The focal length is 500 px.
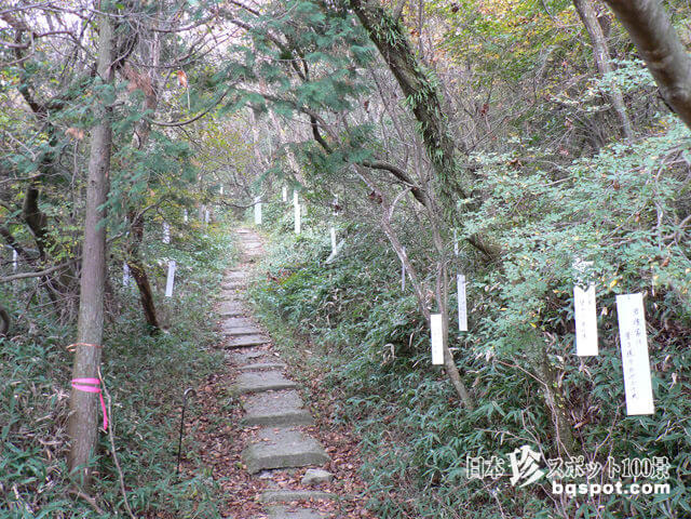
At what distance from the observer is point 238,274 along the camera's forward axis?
11.9 m

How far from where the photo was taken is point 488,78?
7.29 metres

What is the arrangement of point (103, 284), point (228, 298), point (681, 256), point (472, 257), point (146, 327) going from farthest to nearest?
point (228, 298), point (146, 327), point (472, 257), point (103, 284), point (681, 256)

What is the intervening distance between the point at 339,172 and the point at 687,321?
3.61 metres

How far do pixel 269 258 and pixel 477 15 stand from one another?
23.9ft

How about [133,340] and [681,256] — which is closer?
[681,256]

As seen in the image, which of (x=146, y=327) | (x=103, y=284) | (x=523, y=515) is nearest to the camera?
(x=523, y=515)

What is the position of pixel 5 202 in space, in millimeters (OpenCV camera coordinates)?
(-3605, -602, 5355)

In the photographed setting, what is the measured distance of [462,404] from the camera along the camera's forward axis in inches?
191

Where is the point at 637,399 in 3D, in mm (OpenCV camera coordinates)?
(1540, 737, 2660)

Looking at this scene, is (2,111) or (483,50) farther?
(483,50)

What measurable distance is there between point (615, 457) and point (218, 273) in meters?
9.33

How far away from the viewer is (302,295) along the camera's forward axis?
900 cm

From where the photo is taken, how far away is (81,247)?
5039mm

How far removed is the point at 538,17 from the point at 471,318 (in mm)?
4382

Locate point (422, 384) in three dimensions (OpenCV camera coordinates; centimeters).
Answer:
(83, 133, 539)

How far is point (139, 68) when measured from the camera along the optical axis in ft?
15.8

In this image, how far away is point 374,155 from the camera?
5.37 m

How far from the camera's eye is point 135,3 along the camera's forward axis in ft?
14.0

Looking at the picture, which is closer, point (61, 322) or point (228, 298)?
point (61, 322)

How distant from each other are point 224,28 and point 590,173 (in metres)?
3.32

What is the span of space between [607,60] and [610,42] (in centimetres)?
183

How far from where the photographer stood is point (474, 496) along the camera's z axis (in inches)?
157
